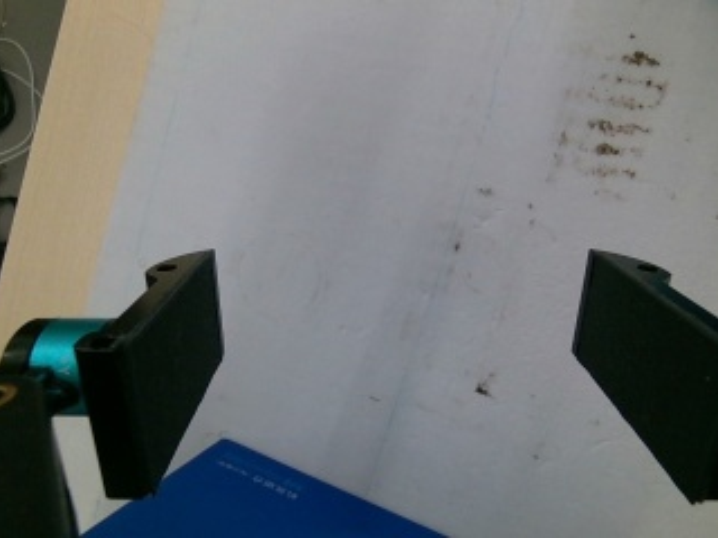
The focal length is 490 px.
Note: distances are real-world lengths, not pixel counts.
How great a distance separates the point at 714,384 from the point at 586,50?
0.22 meters

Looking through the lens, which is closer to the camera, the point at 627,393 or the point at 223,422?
the point at 627,393

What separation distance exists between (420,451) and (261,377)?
0.10m

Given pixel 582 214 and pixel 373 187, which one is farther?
pixel 373 187

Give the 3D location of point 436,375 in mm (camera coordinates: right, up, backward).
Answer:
(41, -57, -258)

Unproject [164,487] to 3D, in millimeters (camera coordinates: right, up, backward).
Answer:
(-93, -105, -231)

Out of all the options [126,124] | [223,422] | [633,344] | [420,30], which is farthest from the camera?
[126,124]

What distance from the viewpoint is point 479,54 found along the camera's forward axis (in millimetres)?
251

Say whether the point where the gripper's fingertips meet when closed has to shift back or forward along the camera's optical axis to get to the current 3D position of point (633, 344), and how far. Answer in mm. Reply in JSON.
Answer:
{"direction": "back", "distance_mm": 22}

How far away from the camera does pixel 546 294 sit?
0.806 ft

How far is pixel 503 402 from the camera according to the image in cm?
25.1

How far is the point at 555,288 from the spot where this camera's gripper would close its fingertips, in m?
0.16

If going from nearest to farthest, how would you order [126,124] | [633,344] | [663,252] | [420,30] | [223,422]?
[633,344] < [663,252] < [420,30] < [223,422] < [126,124]

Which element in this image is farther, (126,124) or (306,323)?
(126,124)

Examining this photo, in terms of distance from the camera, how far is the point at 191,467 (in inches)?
9.85

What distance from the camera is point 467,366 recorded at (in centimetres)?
25.5

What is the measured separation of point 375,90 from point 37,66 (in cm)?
113.0

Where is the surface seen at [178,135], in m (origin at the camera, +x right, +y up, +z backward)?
(-0.108, 0.080, -0.288)

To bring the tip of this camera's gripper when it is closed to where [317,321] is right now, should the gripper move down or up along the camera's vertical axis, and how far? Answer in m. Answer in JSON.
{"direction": "down", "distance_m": 0.023}

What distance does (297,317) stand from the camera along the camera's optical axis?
274 millimetres

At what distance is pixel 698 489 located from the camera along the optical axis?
0.07m

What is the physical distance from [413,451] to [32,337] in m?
0.22

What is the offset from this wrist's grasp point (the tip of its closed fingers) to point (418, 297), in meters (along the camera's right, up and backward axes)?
(0.022, -0.009, -0.147)

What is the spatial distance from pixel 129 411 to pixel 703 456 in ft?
0.28

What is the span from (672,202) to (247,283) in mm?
223

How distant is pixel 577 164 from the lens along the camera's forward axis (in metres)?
0.24

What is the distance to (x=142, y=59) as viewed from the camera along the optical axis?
0.31m
